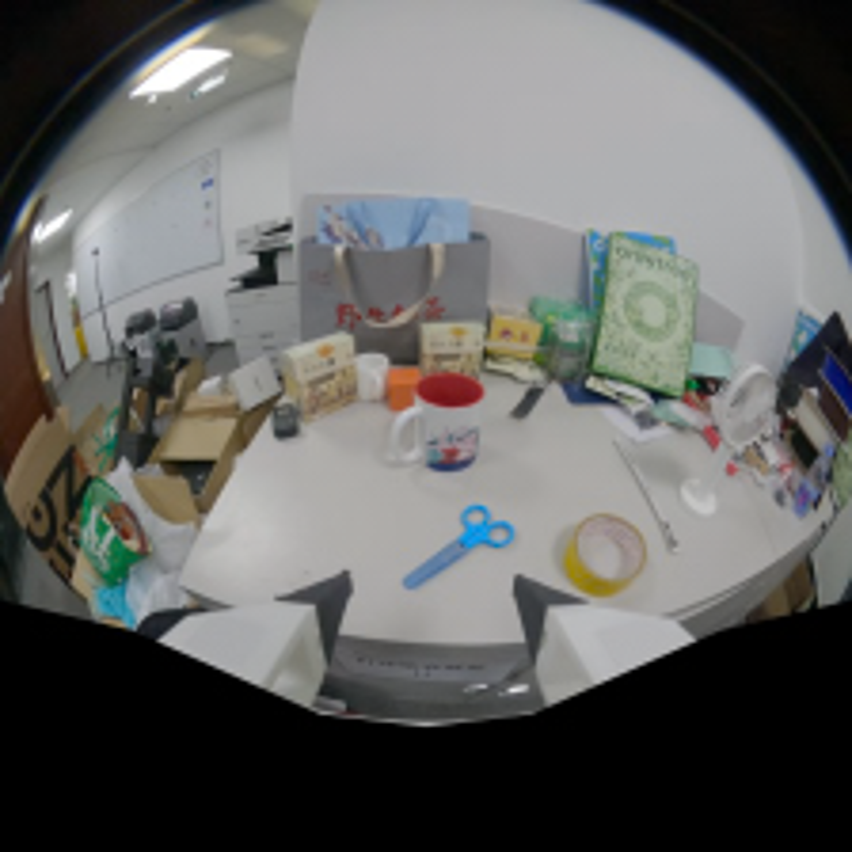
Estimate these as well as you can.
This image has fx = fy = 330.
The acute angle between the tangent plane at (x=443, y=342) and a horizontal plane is 89 deg.
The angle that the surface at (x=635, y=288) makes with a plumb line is 24 deg.
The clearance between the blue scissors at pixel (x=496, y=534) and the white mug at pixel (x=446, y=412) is 6.1 cm.
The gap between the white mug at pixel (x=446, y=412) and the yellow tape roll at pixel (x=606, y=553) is 14.7 cm.
